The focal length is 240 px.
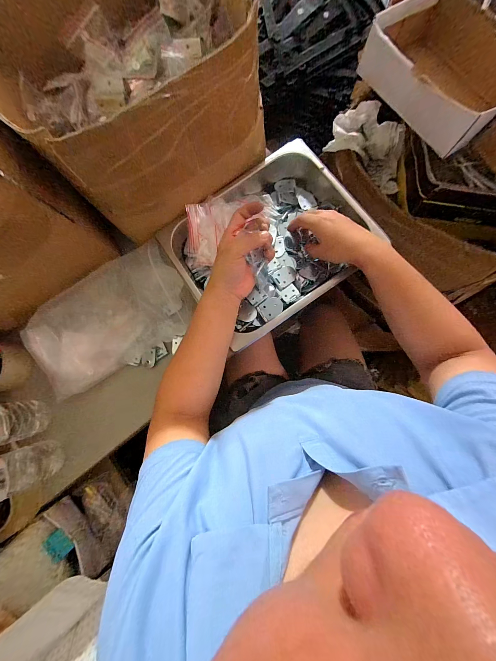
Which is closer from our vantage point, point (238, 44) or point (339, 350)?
point (238, 44)

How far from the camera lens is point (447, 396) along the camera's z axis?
0.890 ft

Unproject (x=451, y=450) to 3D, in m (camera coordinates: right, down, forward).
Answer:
(0.174, 0.103, 0.209)

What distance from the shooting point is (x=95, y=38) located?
0.343 m

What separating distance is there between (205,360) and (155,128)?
0.976ft

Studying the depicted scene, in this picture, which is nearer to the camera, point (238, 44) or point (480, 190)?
point (238, 44)

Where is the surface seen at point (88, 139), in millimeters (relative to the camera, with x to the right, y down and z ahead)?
(-174, -209, 267)

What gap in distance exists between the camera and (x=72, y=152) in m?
0.273

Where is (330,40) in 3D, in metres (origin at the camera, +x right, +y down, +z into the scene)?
(0.164, -0.581, 0.488)

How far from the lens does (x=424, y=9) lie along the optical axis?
423 millimetres

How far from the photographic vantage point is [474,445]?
20.3cm

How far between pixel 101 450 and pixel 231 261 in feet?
1.547

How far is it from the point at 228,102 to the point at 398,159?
393 millimetres

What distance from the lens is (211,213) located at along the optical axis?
445 millimetres

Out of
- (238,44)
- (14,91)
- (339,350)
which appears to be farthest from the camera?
(339,350)

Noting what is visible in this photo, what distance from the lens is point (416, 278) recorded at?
33.2cm

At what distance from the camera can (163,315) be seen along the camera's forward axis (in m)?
0.467

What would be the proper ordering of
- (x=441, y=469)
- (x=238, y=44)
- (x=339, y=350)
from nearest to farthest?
(x=441, y=469) < (x=238, y=44) < (x=339, y=350)

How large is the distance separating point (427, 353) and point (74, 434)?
62.2 cm

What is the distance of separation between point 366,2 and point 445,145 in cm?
36.7

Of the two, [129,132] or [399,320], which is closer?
[129,132]

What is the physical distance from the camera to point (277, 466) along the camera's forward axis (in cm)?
24.9

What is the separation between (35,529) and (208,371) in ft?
1.348
